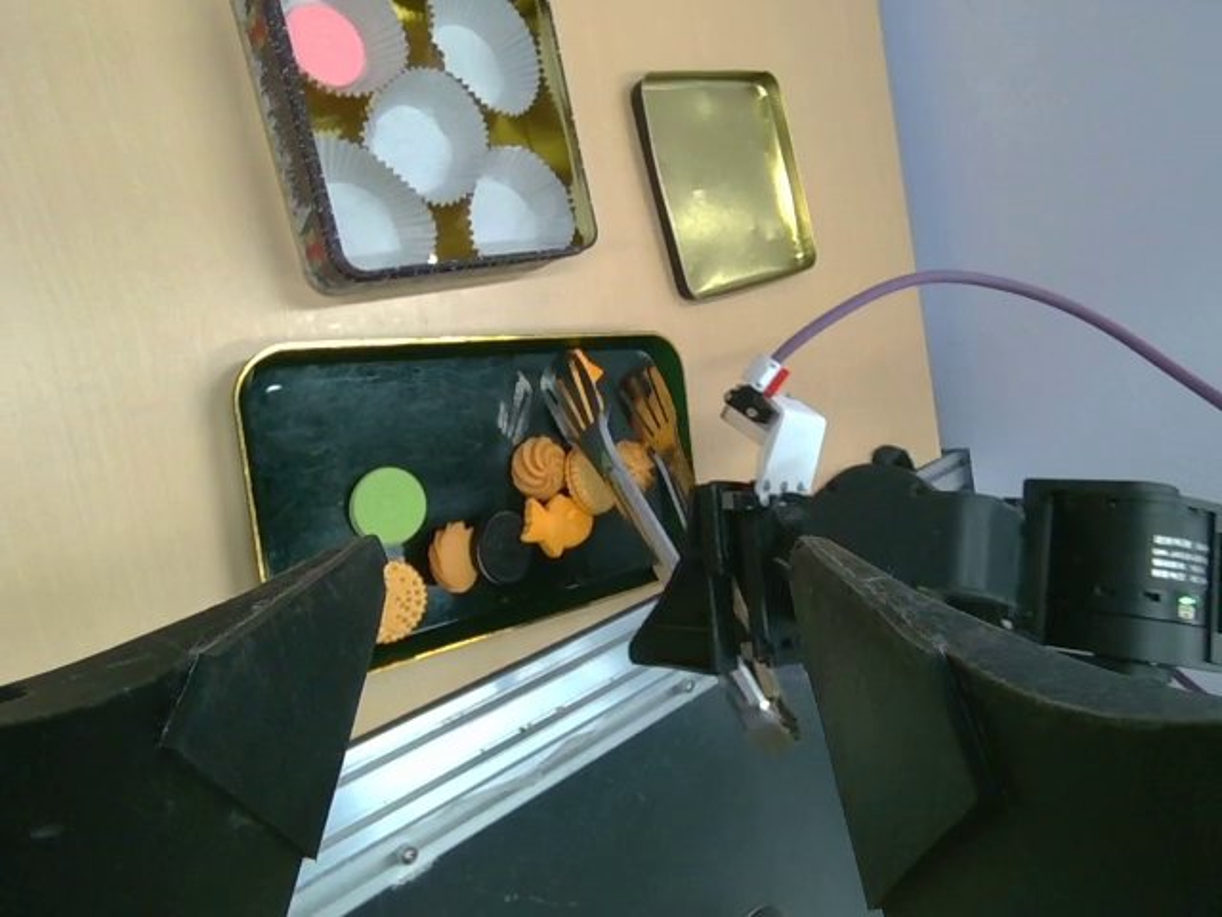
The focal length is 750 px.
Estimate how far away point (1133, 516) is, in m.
0.29
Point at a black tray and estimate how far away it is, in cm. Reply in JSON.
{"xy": [329, 411], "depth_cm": 41.4}
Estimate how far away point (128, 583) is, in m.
0.36
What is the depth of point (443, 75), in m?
0.43
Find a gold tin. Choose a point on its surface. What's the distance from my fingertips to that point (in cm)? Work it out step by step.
Where the fingertips would meet: pixel (587, 551), depth ≈ 14.9 cm
Gold tin: pixel (715, 128), depth ≈ 61.7 cm
Ahead = object depth - fingertip depth = 61.7 - 14.9 = 46.8 cm
Right of the fingertips ≈ 8.8 cm
Down from the fingertips ≈ -29.8 cm
Distance = √(ahead² + right² + down²) = √(46.8² + 8.8² + (-29.8)²) = 56.2 cm
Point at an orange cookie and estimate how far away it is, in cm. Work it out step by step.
Location: (537, 467)
Edges: (538, 436), (538, 499)
Apparent size = 499 - 436 = 63 px
True size ≈ 4.1 cm
Distance = focal length · true size / apparent size = 750 · 4.1 / 63 = 48.8 cm
